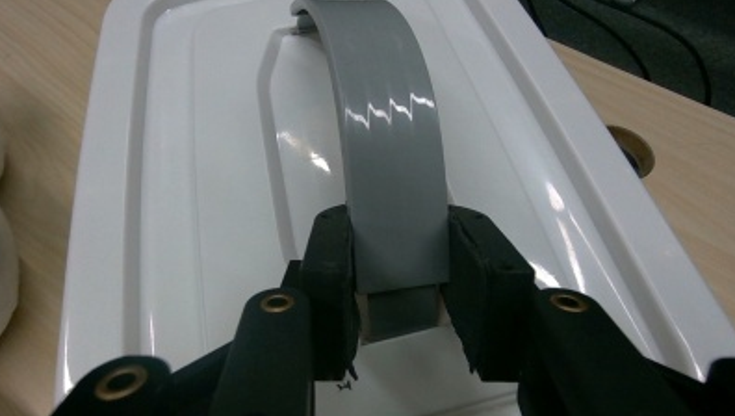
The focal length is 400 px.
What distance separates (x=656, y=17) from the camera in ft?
4.448

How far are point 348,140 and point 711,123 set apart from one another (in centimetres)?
34.8

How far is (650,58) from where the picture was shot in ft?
4.149

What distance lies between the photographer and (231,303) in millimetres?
168

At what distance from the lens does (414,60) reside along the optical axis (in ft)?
0.359

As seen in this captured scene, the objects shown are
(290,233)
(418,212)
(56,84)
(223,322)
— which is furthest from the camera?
(56,84)

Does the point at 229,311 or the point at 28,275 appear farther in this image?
the point at 28,275

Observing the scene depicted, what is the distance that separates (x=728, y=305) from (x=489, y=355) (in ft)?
0.830

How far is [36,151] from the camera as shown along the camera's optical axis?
0.296 meters

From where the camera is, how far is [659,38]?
1.307 m

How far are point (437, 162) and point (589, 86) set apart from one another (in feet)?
0.980

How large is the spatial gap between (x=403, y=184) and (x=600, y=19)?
159.3 centimetres

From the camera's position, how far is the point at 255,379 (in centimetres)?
5.3

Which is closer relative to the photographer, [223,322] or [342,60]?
[342,60]

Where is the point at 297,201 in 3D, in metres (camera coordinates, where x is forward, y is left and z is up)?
(0.192, 0.033, 0.003)

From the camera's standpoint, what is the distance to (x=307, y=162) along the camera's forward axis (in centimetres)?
20.2

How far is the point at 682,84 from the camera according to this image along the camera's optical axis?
3.979ft

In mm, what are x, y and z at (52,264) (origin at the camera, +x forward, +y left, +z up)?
(253, 201, -36)

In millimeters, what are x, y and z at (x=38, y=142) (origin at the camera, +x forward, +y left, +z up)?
(300, 250, 50)

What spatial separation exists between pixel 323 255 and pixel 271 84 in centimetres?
17.2

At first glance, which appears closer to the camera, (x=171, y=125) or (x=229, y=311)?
(x=229, y=311)

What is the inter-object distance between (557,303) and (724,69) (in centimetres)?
163.7

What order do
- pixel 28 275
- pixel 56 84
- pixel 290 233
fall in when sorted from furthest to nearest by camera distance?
pixel 56 84 > pixel 28 275 > pixel 290 233
